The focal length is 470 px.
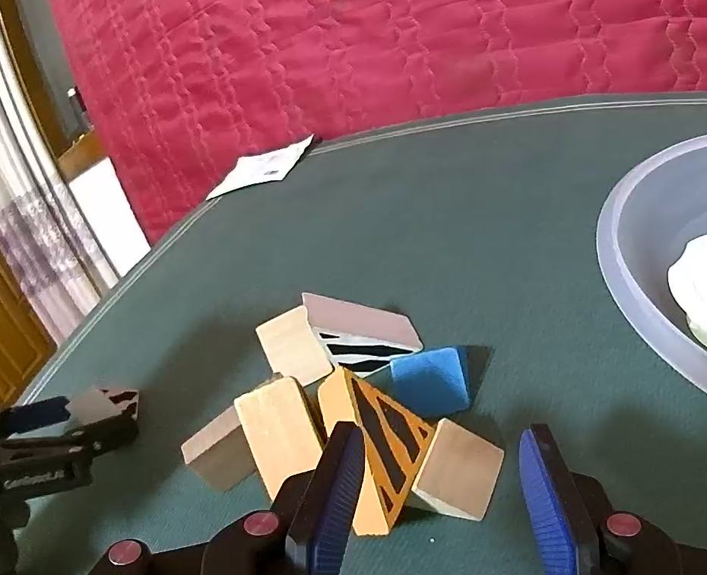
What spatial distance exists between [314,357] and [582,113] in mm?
338

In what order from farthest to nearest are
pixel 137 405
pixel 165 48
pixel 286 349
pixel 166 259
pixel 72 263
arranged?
pixel 72 263, pixel 165 48, pixel 166 259, pixel 137 405, pixel 286 349

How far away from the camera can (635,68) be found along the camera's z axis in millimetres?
383

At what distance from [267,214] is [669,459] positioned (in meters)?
0.419

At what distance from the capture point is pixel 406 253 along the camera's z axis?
30.1cm

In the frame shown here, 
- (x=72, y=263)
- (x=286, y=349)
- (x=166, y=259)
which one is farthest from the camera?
(x=72, y=263)

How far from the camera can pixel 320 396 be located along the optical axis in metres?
0.165

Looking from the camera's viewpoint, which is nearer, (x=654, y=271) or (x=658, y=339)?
(x=658, y=339)

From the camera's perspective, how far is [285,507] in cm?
8.4

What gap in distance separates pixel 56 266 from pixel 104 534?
212.4 centimetres

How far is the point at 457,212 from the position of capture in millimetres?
318

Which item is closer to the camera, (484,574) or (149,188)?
(484,574)

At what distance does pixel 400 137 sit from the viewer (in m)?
0.507

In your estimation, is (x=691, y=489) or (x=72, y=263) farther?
(x=72, y=263)

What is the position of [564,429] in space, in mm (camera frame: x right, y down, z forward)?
(77, 53, 155)

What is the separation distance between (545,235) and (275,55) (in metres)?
0.486

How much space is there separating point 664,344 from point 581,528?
8.6 centimetres

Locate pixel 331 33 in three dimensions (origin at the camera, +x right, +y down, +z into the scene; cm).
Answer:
(-3.9, -31.6, 52.6)

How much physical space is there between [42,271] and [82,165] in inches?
24.52

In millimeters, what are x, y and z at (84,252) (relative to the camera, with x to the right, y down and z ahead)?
(-1246, -170, 1898)

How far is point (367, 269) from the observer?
0.998ft

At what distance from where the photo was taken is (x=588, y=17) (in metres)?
0.380

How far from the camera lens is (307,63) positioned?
566 millimetres
